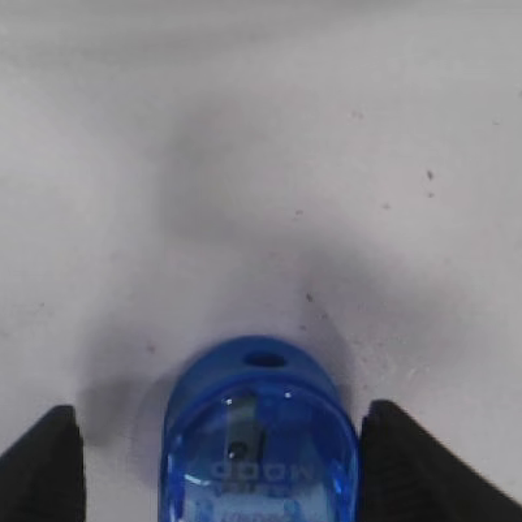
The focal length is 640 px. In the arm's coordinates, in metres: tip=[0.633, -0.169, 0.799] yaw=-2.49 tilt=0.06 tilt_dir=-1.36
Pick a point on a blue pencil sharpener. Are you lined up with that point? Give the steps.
Blue pencil sharpener: pixel (258, 465)
Where the gripper would land: (217, 421)
Gap right in the picture ≈ 0.007 m
Gap up in the picture ≈ -0.003 m
Picture right, in the arm's axes = (cos(yaw), sin(yaw)) = (cos(-2.49), sin(-2.49)) = (-0.795, -0.606)
Picture up, in the arm's axes = (-sin(yaw), cos(yaw)) = (0.606, -0.795)
Move = gap right × picture right + gap up × picture up = 0.007 × (-0.795, -0.606) + (-0.003) × (0.606, -0.795) = (-0.007, -0.002) m
New position = tip + move = (0.633, -0.169) + (-0.007, -0.002) = (0.626, -0.171) m
Distance to move = √((-0.007)² + (-0.002)²) = 0.007 m
Lined up (within 0.02 m)? 0.007 < 0.02, so yes
